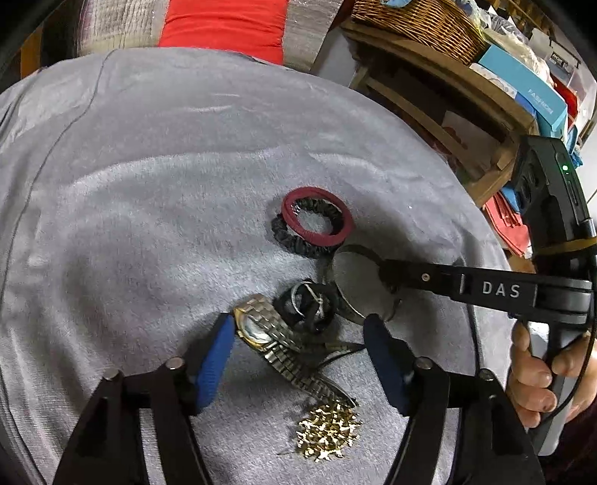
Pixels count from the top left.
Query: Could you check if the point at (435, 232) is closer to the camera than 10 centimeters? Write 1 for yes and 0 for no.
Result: 0
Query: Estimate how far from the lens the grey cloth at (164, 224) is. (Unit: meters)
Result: About 0.138 meters
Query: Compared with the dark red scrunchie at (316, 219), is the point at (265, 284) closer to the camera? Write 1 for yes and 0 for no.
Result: 1
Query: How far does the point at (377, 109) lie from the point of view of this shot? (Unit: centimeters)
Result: About 48.5 centimeters
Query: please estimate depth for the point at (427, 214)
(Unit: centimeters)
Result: About 26.4 centimeters
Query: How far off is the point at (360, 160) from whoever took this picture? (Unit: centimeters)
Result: About 26.7 centimeters
